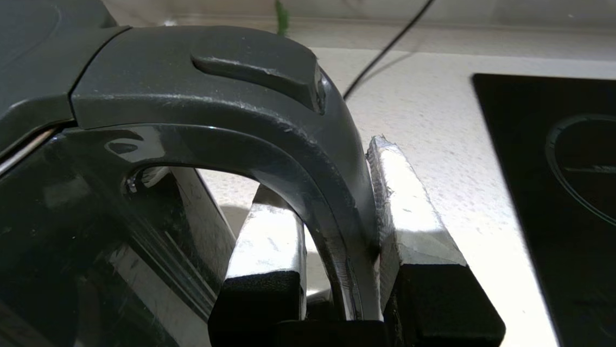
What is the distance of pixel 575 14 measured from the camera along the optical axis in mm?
537

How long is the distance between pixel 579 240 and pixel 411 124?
241mm

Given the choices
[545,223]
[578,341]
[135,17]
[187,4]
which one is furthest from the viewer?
[187,4]

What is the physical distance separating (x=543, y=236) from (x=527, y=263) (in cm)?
4.4

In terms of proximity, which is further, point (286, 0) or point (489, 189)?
point (286, 0)

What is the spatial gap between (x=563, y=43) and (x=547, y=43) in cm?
2.5

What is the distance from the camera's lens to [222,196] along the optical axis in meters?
0.40

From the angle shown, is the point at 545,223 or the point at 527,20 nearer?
the point at 545,223

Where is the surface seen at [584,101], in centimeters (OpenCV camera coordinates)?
(41.7, -10.8, 53.6)

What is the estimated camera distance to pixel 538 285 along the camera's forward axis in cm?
36.9

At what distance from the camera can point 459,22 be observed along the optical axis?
0.56 metres

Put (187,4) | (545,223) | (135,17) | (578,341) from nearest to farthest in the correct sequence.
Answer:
(578,341) < (545,223) < (135,17) < (187,4)

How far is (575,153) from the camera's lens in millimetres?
476

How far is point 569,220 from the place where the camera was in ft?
1.36

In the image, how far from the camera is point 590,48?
1.876 ft

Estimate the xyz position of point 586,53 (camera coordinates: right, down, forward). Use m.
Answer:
(0.451, -0.195, 0.576)

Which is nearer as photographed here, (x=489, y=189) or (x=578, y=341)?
(x=578, y=341)

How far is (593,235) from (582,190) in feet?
0.21

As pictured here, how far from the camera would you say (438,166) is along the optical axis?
46.7 centimetres

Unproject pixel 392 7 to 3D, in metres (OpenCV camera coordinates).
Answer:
(0.130, -0.258, 0.549)

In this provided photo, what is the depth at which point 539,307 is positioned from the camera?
355 millimetres

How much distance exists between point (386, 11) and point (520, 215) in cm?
35.6

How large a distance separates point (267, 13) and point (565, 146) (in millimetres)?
477
